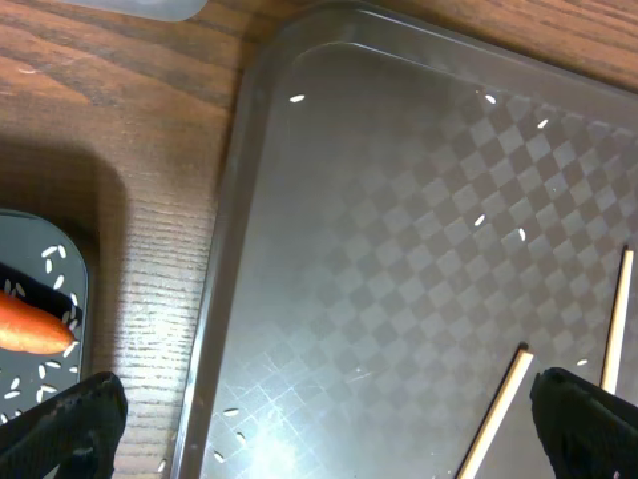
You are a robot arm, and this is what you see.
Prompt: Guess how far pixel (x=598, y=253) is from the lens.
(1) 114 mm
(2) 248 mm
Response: (2)

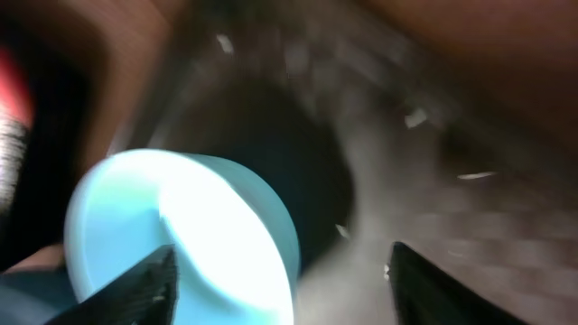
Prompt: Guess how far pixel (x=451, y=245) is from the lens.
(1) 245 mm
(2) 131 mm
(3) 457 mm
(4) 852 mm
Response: (2)

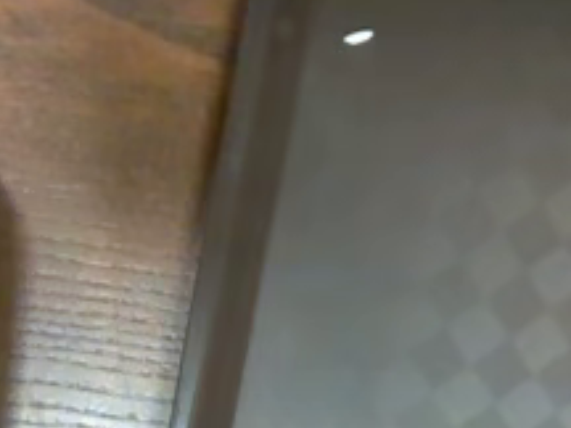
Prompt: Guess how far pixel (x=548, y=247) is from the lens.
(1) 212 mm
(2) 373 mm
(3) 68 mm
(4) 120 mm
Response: (1)

